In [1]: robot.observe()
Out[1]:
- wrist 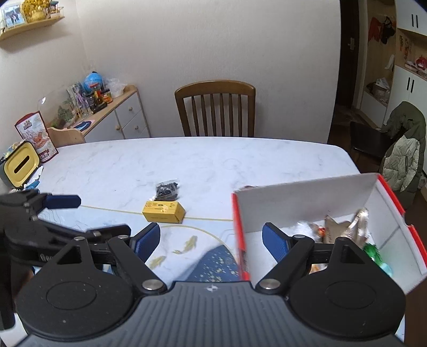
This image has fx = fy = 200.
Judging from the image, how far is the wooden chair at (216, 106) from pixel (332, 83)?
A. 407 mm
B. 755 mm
B
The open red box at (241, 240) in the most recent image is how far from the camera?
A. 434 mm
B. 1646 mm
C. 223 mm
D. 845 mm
C
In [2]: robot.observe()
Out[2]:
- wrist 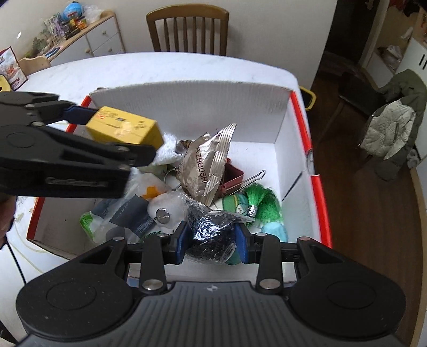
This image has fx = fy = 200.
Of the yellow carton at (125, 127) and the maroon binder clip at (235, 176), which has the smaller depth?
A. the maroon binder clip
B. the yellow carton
B
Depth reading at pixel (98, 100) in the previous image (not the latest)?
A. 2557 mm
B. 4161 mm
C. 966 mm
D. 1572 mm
C
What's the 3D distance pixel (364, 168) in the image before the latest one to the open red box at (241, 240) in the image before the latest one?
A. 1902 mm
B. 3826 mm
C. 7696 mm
A
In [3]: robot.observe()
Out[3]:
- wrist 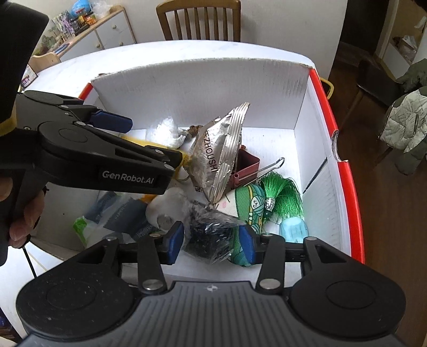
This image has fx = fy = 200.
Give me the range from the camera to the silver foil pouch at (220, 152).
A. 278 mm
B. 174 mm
B
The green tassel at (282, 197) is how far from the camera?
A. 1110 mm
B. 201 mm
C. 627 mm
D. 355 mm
B
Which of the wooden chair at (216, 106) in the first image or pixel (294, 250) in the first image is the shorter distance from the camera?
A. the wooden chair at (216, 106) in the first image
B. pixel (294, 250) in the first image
B
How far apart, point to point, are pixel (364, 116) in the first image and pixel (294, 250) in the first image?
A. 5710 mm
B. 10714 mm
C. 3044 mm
C
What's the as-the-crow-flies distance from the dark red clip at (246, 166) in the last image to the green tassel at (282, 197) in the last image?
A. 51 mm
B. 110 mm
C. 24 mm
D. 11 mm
A
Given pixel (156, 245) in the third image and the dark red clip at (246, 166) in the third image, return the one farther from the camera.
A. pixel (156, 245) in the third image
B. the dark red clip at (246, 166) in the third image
B
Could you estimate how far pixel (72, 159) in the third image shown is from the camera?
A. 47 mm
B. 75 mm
B
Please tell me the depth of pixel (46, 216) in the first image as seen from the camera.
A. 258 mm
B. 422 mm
B
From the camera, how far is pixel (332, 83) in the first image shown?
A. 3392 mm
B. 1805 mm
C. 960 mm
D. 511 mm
C
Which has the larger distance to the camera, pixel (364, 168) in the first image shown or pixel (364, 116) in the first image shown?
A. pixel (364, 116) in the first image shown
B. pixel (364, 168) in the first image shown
A
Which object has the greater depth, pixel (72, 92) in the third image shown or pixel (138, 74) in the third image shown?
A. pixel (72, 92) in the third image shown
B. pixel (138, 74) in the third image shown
A
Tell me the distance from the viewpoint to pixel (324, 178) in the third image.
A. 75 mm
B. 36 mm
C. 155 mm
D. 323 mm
C
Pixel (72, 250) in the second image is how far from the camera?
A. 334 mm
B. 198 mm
B
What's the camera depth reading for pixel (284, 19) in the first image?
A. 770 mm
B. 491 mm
A
